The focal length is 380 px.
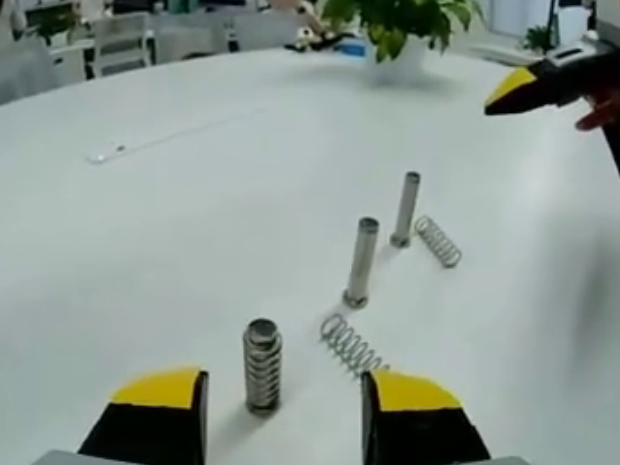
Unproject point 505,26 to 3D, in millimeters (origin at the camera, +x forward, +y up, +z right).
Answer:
(4555, 2997, 2983)

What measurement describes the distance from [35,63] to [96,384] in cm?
131.3

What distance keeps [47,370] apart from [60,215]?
184 mm

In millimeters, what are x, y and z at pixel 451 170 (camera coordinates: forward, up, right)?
(429, 71, 169)

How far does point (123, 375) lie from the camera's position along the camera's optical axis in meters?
0.177

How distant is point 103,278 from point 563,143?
0.720m

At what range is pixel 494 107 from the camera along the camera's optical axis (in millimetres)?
238

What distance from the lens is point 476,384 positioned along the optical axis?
0.185 m

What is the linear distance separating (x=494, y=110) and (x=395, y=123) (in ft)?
1.125

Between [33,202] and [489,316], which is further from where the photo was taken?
[33,202]

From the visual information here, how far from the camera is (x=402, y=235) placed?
0.290 metres

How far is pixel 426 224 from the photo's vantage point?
1.002 feet

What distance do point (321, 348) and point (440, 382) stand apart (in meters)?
0.069

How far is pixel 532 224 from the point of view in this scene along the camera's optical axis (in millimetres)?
329

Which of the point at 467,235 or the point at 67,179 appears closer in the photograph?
the point at 467,235

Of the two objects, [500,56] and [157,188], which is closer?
[157,188]

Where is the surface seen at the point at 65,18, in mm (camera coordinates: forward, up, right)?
(2442, 1823, -2136)

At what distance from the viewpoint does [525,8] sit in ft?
13.942

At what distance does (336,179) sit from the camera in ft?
1.278

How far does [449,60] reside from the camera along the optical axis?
144.6cm

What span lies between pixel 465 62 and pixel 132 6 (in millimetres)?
4832

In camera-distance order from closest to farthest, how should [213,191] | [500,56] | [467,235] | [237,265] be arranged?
[237,265] < [467,235] < [213,191] < [500,56]

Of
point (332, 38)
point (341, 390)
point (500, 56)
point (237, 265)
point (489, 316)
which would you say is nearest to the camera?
point (341, 390)
